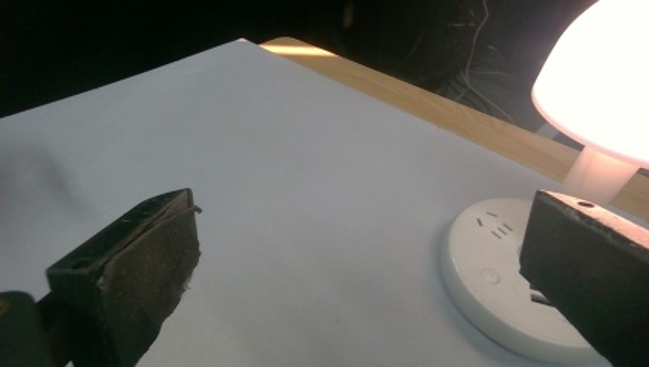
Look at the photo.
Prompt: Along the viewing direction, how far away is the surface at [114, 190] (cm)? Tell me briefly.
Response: The surface at [114, 190] lies at roughly 32.1cm from the camera.

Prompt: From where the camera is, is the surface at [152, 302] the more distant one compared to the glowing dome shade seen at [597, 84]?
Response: No.

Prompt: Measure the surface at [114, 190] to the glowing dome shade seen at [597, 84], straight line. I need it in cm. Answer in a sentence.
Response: The direct distance between the surface at [114, 190] and the glowing dome shade seen at [597, 84] works out to 36.8cm.

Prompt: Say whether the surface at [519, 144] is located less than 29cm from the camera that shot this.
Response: No.

